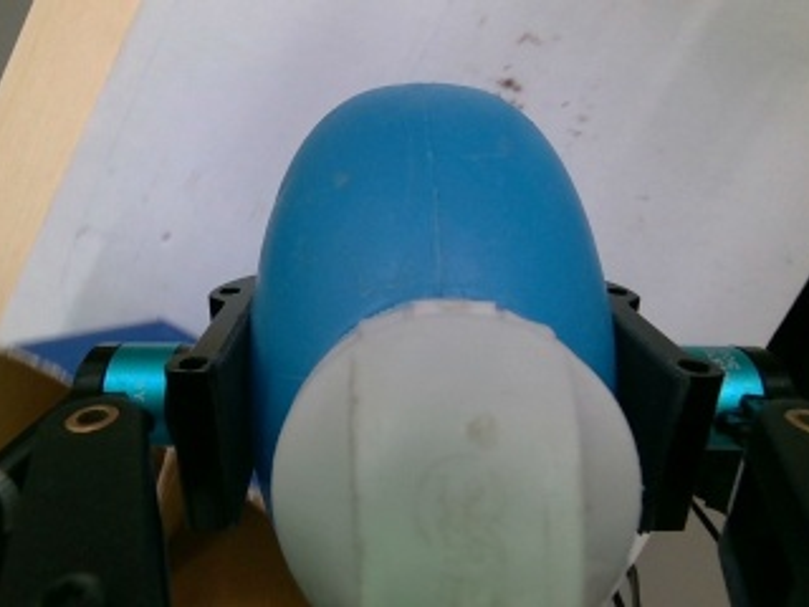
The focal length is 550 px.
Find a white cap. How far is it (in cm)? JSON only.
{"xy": [456, 474], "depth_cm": 5.3}
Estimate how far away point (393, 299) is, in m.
0.076
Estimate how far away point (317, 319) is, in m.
0.079
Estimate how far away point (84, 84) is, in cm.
42.5
